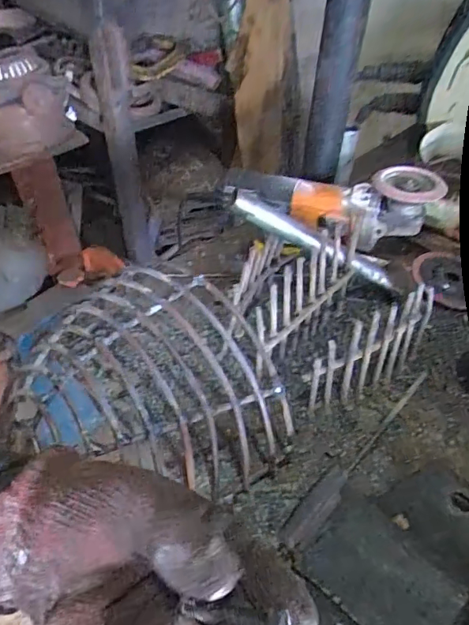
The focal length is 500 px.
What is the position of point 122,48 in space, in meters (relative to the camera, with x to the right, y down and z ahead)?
(-0.228, -0.539, 1.017)

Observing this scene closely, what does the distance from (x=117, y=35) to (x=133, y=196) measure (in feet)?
2.077

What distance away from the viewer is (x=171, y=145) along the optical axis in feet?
4.618

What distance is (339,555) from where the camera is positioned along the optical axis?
347 mm

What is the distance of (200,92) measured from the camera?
4.212ft

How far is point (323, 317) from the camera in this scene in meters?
0.545

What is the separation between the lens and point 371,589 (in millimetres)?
333

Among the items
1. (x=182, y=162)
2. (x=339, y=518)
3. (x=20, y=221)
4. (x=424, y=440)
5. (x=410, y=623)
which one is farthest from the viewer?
(x=182, y=162)

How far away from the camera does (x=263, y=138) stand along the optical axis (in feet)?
3.943

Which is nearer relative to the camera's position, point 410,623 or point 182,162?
point 410,623

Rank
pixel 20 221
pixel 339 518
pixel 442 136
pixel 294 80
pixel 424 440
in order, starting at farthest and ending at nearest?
1. pixel 20 221
2. pixel 294 80
3. pixel 442 136
4. pixel 424 440
5. pixel 339 518

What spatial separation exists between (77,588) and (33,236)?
1.169 metres

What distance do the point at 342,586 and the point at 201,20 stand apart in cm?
148.7

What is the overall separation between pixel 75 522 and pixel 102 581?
0.035 metres

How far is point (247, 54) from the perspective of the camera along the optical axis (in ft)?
3.460

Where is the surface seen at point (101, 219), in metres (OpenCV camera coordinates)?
(-0.442, -0.308, 1.655)

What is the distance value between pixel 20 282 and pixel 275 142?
2.398ft

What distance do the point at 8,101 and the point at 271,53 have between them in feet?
1.902

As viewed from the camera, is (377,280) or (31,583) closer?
(31,583)

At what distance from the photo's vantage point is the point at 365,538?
1.162 ft

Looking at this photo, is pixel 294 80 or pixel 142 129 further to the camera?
pixel 142 129

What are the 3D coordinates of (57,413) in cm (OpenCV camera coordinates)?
(-12.8, 7.3, 35.9)

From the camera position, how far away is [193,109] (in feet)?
4.193
